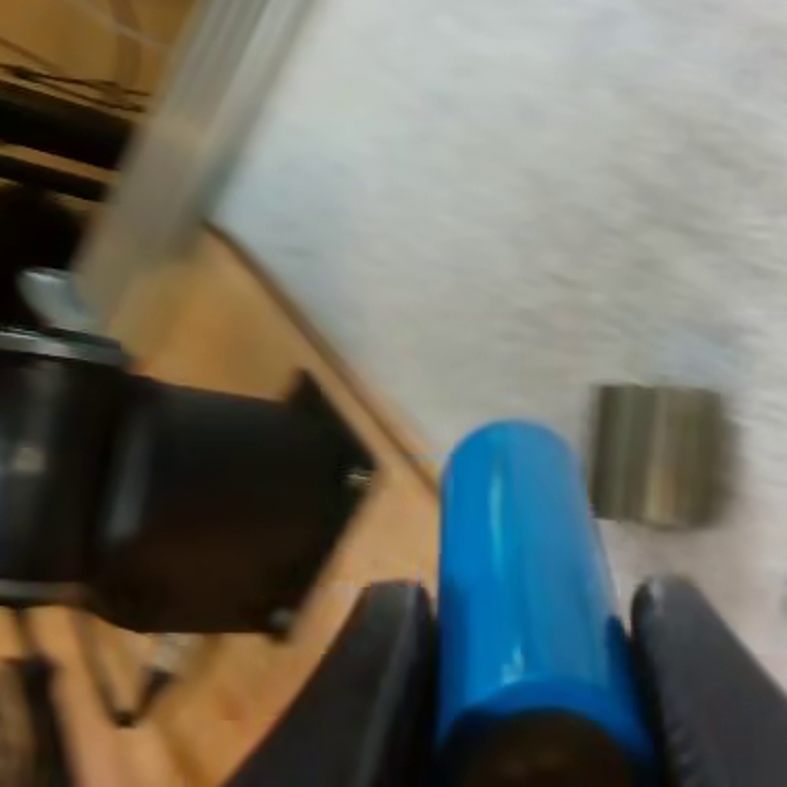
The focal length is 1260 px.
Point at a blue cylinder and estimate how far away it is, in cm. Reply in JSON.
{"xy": [534, 646], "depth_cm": 9.6}
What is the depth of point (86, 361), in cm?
43.1
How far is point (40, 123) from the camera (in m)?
1.53
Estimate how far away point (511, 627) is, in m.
0.10
